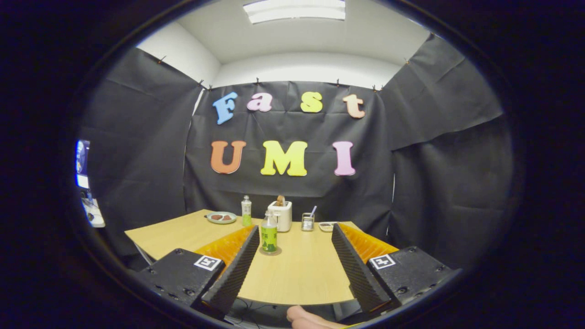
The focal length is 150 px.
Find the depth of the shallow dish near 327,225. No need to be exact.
Approximately 82 cm.
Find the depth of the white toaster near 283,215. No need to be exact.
Approximately 75 cm.
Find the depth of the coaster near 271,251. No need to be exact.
Approximately 49 cm.
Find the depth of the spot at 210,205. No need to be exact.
Approximately 101 cm.
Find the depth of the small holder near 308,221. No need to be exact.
Approximately 81 cm.
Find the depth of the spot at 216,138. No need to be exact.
Approximately 109 cm.
